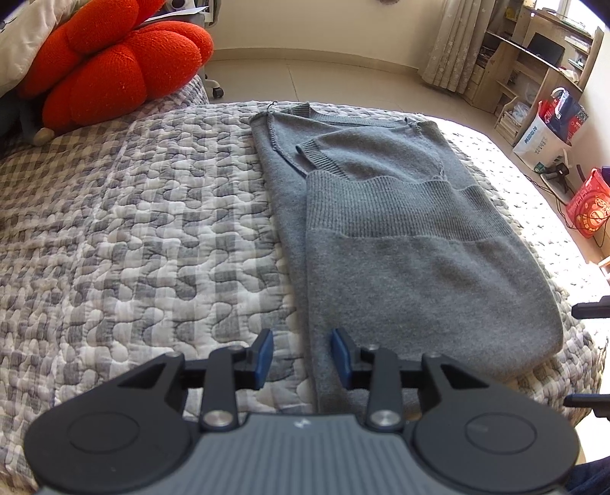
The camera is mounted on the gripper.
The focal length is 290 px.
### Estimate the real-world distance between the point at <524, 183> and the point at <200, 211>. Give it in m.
That's roughly 0.483 m.

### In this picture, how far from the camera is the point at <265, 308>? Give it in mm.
It's 190 mm away.

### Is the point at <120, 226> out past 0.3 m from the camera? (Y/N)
N

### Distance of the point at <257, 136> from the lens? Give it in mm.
That's 288 mm.

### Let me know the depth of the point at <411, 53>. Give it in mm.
1686 mm from the camera.

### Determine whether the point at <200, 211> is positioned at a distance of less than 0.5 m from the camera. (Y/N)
Y

